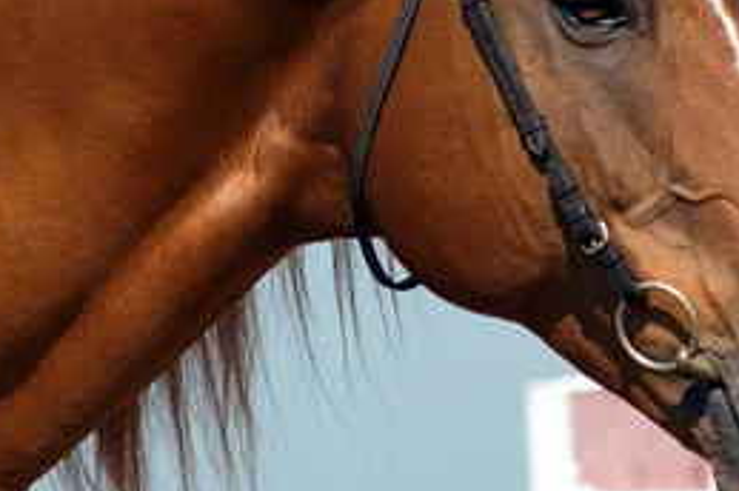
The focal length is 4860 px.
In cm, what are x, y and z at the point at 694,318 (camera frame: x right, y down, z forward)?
(40, 9, 603)

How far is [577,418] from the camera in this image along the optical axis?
906 cm

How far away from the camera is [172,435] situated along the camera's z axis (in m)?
7.60

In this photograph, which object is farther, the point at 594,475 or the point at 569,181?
the point at 594,475

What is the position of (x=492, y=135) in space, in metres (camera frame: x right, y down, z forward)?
(0.16, -0.14, 6.23)

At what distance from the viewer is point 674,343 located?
19.9 ft

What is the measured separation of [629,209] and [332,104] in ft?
1.75

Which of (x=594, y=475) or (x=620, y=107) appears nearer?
(x=620, y=107)

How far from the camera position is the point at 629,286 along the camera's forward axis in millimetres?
6089

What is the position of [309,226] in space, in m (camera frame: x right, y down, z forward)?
(-0.08, -0.03, 6.66)

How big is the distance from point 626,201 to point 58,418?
2.94 ft

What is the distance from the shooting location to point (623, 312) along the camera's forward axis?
6.13 meters

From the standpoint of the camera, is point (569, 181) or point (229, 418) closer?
point (569, 181)

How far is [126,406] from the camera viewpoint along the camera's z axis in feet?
23.6

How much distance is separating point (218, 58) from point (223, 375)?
112 centimetres

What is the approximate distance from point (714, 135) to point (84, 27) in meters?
0.95

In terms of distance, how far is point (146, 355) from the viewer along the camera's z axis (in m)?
6.56

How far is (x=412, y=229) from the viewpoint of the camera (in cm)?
638

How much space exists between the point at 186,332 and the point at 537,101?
2.43 feet

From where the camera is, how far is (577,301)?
6.29 metres

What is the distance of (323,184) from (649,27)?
1.94 feet

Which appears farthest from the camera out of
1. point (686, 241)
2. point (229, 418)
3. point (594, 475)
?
point (594, 475)

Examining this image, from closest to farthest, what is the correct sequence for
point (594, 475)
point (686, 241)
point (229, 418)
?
point (686, 241)
point (229, 418)
point (594, 475)
